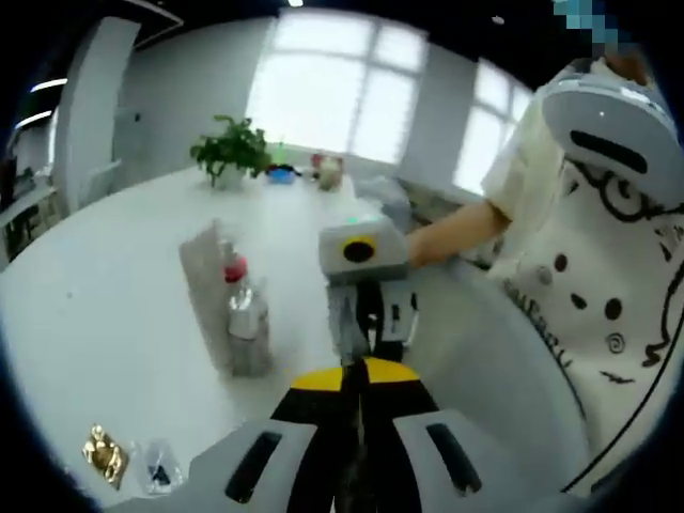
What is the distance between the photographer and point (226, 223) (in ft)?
1.944

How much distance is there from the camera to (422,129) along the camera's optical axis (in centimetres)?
209.5

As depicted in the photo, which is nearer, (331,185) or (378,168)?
(331,185)

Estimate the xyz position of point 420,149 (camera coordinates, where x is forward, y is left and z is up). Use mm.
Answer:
(2202, -795, 1167)

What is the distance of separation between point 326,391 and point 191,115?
298.8 cm

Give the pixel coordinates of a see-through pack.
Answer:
(210,283)

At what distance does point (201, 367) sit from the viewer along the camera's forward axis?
0.720 ft

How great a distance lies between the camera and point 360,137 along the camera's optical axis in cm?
217.1

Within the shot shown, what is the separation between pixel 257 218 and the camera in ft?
2.207

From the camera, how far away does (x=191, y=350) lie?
235mm

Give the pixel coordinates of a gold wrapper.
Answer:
(104, 454)

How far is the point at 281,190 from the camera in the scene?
103.0cm

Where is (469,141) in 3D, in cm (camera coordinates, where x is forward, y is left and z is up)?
(211.2, -140.8, 132.1)

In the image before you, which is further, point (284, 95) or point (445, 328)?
point (284, 95)

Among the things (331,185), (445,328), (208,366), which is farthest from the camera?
(331,185)

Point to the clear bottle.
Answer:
[246,321]

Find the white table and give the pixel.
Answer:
(108, 278)

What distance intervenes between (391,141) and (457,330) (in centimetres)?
235.8

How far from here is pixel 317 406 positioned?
6.6 centimetres

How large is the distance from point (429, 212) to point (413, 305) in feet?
7.818

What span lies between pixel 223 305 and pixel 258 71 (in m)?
2.683
